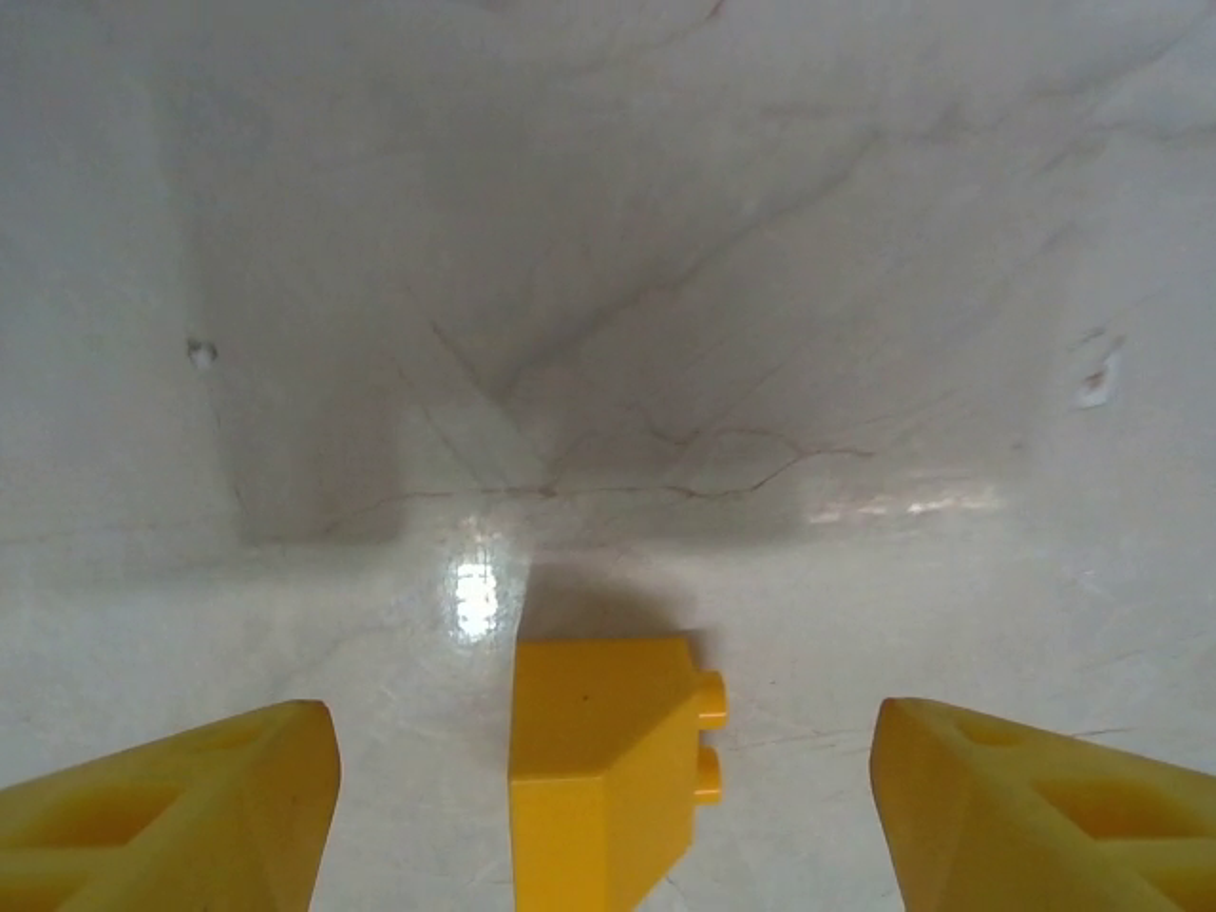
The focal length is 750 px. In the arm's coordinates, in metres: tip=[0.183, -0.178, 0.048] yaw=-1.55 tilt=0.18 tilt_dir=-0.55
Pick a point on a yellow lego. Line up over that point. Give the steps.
Yellow lego: at (593, 760)
Spot straight below the gripper: (581, 608)
Error right in the picture ≈ 0.000 m
Error up in the picture ≈ -0.008 m
Picture right, in the arm's axes = (cos(yaw), sin(yaw)) = (cos(-1.55), sin(-1.55)) = (0.021, -1.000)
Picture up, in the arm's axes = (-sin(yaw), cos(yaw)) = (1.000, 0.021)
Move = error right × picture right + error up × picture up = 0.000 × (0.021, -1.000) + (-0.008) × (1.000, 0.021) = (-0.008, 0.000) m
New position = tip + move = (0.183, -0.178) + (-0.008, 0.000) = (0.175, -0.178) m
Length of the move = √((-0.008)² + 0.000²) = 0.008 m
Lined up to begin with (within 0.02 m)? 0.008 < 0.02, so yes
